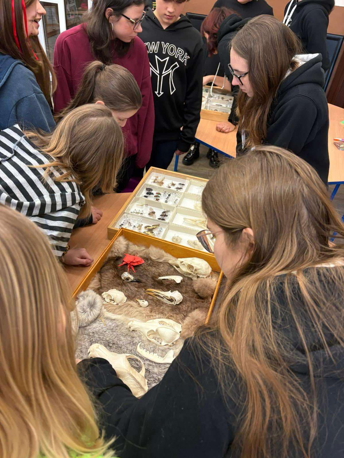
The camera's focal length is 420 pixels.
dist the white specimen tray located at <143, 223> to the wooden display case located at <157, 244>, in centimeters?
around 16.4 cm
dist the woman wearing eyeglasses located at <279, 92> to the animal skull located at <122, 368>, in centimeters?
around 100.8 cm
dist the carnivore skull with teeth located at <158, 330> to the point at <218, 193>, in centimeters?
around 47.4 cm
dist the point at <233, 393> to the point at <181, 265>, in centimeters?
around 64.3 cm
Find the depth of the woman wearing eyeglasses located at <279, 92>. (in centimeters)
around 140.9 cm
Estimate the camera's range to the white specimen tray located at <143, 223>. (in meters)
around 1.542 m
